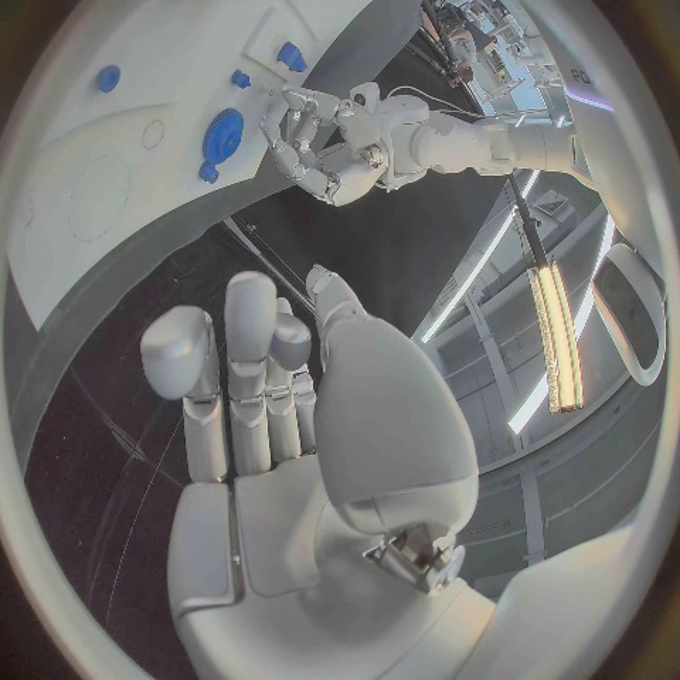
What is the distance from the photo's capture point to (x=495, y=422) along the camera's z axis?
1.685 metres

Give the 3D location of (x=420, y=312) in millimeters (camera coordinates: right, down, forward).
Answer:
(596, -148, 1231)

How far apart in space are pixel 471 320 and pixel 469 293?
0.302 m

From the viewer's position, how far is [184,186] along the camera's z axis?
0.534 feet

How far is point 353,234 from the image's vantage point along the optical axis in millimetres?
990

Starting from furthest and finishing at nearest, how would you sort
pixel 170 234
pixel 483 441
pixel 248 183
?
pixel 483 441 → pixel 248 183 → pixel 170 234

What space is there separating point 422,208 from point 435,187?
0.127 m

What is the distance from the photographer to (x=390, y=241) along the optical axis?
3.298 feet

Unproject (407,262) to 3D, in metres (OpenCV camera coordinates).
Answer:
(0.444, -0.368, 1.064)

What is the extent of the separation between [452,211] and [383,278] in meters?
0.545

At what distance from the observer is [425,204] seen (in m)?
0.892

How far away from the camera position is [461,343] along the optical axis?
2463 millimetres

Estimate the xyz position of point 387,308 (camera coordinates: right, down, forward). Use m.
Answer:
(0.355, -0.163, 1.220)

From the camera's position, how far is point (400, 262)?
3.499ft

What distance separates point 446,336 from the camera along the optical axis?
102.22 inches

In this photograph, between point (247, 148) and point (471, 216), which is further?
point (471, 216)

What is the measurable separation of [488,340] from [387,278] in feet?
5.173

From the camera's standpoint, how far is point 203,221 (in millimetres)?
257

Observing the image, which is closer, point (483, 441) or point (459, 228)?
point (459, 228)

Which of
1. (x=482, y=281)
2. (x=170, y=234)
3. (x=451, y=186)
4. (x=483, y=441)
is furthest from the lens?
(x=482, y=281)

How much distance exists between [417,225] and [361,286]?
442mm

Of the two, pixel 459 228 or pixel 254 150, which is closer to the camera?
pixel 254 150

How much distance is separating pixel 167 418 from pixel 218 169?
0.666m
